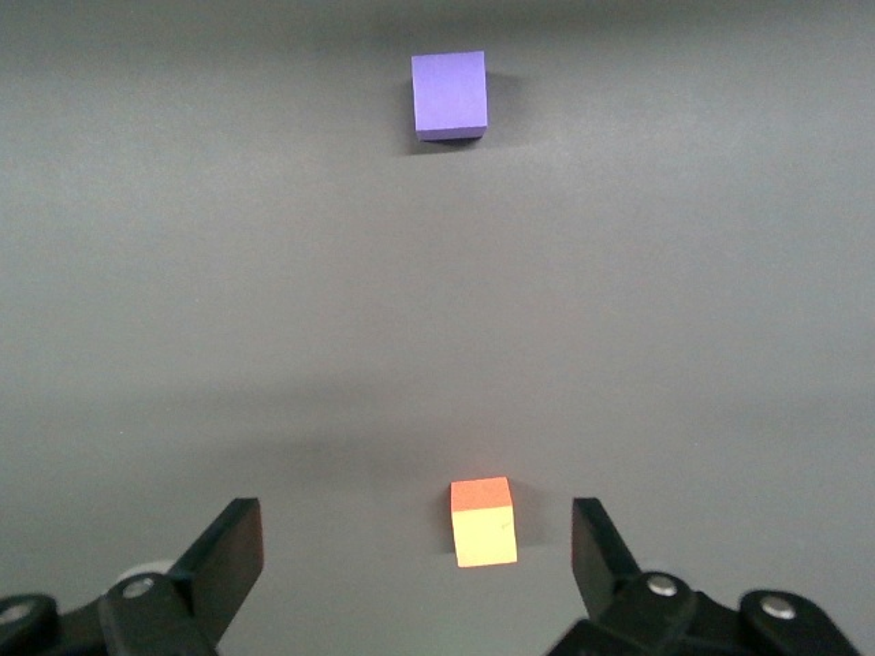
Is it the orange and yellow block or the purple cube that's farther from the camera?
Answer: the orange and yellow block
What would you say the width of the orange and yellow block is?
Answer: 6.1 centimetres
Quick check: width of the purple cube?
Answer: 6.0 centimetres
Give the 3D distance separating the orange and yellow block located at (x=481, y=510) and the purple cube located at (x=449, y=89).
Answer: 38.8 centimetres
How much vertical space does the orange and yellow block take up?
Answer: 5.2 centimetres
